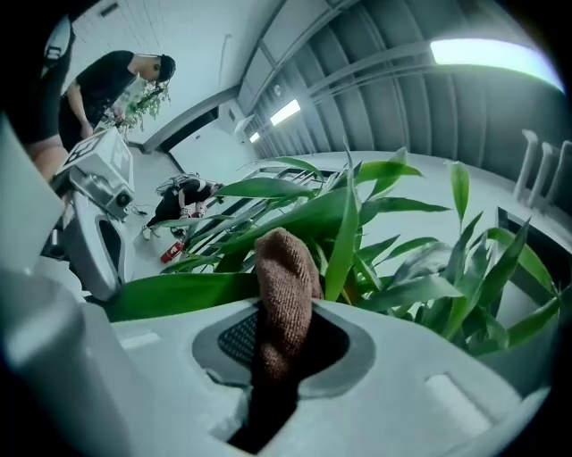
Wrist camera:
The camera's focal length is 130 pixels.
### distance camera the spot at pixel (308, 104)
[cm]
185.6 centimeters

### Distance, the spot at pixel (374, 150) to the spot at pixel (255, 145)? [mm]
4629 millimeters

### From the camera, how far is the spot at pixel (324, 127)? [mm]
2005 millimeters

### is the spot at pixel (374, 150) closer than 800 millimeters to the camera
Nope

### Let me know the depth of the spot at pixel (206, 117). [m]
3.881 meters

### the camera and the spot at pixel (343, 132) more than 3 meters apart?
Nope

